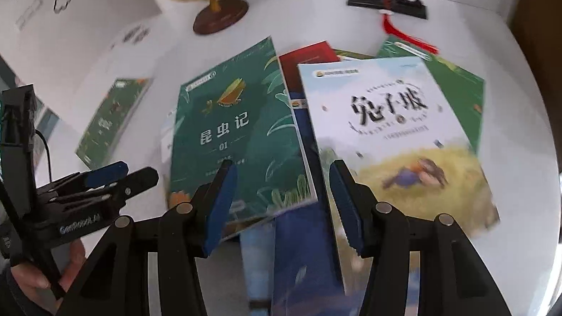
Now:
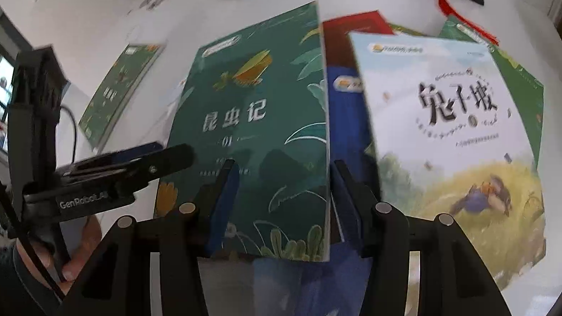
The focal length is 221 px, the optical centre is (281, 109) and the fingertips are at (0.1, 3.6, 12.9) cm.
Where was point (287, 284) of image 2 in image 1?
[265, 247]
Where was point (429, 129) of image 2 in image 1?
[359, 129]
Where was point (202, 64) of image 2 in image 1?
[188, 96]
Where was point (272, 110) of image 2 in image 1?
[253, 117]
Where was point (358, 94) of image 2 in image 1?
[305, 109]
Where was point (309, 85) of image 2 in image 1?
[276, 95]
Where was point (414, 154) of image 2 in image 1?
[347, 147]
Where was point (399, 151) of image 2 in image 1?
[334, 145]
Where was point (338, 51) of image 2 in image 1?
[292, 78]
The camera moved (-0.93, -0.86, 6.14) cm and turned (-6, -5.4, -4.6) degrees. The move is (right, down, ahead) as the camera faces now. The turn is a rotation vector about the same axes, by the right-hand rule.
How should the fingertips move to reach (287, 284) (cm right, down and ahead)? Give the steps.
Match in image 1: (265, 247)
Lens distortion: too large to triangulate
Depth by eye ≈ 10.2 cm
Right of the camera ≈ 0.3 cm
Down from the camera ≈ 10.6 cm
From the fingertips = (right, down, depth) - fingertips = (0.3, 10.6, 10.2) - (0.1, 3.6, 12.9) = (0.2, 7.0, -2.7) cm
Between the fingers? no
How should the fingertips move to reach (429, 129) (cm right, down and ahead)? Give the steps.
Match in image 1: (359, 129)
Lens distortion: too large to triangulate
Depth by eye ≈ 11.8 cm
Right of the camera ≈ 9.4 cm
Down from the camera ≈ 1.3 cm
From the fingertips = (right, down, depth) - fingertips = (9.4, 1.3, 11.8) - (0.1, 3.6, 12.9) = (9.3, -2.3, -1.1) cm
Between the fingers? no
